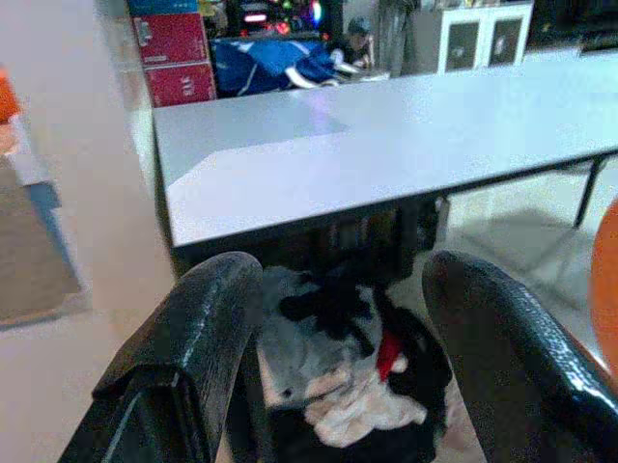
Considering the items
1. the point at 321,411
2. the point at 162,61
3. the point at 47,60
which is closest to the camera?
the point at 47,60

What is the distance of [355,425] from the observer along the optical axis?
0.735 metres

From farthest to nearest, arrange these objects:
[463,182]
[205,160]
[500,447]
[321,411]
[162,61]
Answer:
[162,61] → [321,411] → [205,160] → [463,182] → [500,447]

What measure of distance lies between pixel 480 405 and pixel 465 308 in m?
0.019

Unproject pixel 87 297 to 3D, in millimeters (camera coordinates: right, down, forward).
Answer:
(-268, 83, 464)

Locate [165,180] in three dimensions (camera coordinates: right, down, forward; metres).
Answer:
(-0.176, -0.057, 0.469)

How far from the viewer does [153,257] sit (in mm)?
460

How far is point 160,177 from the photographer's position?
550mm

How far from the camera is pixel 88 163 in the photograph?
1.286ft

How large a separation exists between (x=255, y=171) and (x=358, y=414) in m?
0.529

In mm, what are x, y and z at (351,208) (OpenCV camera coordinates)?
(37, -19, 385)

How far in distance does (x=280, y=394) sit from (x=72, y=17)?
0.657 meters

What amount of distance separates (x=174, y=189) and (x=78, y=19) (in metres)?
0.178

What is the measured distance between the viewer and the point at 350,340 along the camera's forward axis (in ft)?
2.845

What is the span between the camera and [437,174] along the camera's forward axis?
1.482 feet

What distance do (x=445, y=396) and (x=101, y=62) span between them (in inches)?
34.54

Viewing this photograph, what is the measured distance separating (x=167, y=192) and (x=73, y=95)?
12.7 centimetres

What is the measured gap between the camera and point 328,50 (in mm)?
1356

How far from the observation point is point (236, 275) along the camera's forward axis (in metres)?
0.087

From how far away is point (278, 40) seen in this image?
3.679 ft

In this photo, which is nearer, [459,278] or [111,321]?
[459,278]

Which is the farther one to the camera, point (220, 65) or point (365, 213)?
point (220, 65)
